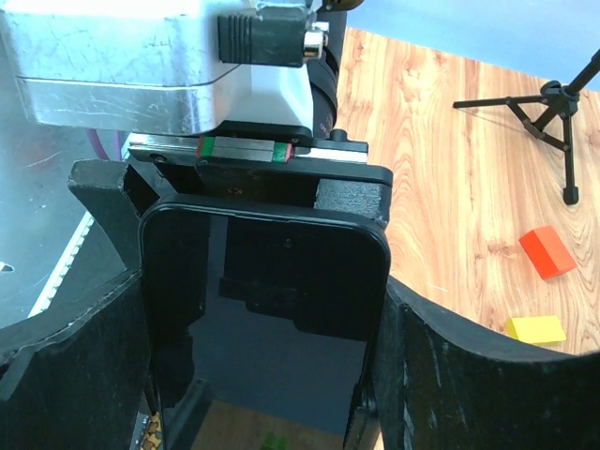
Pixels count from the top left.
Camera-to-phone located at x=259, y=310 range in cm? 11.9 centimeters.
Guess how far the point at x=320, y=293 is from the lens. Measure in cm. 11.4 centimeters.
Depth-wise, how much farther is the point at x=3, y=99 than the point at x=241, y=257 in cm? 32.3 centimeters.
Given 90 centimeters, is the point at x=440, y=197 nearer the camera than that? Yes.
